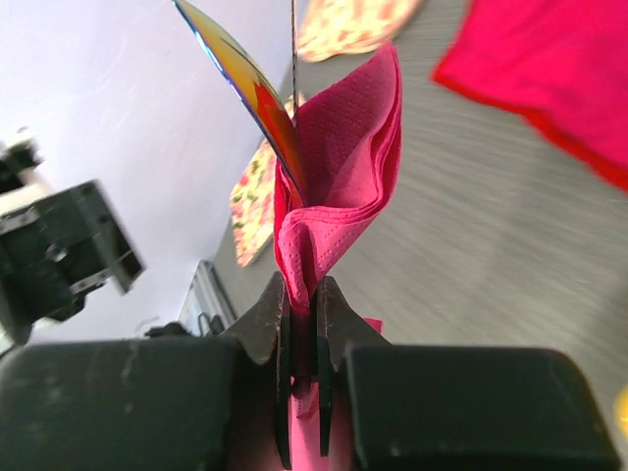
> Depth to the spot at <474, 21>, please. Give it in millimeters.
Approximately 379 millimeters.
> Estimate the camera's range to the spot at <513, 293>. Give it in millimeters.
The depth is 326 millimeters.
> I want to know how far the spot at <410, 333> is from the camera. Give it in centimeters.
40.6 centimeters.
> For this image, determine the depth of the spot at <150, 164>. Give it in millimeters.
Roughly 830 millimeters.
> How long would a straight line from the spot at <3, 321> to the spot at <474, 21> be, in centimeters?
~49.8 centimeters
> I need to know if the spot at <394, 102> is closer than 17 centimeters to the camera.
Yes
